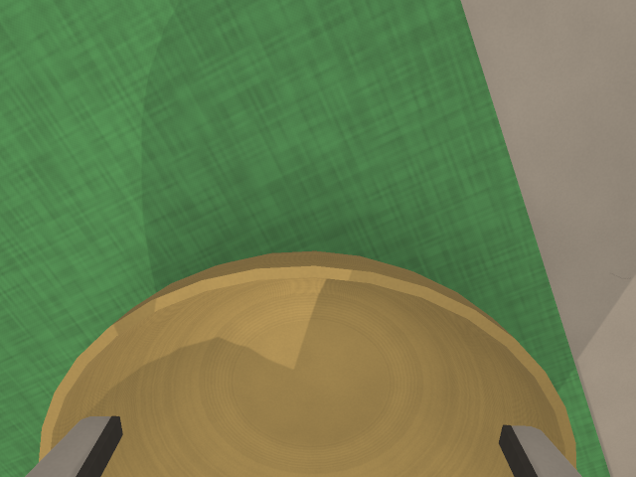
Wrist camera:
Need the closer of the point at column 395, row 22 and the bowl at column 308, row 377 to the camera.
the point at column 395, row 22

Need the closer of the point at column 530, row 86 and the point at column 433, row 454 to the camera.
the point at column 530, row 86

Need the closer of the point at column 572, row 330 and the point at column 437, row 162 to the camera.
the point at column 437, row 162

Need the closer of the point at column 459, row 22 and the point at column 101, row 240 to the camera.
the point at column 459, row 22

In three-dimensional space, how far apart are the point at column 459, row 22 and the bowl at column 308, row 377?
5.5in

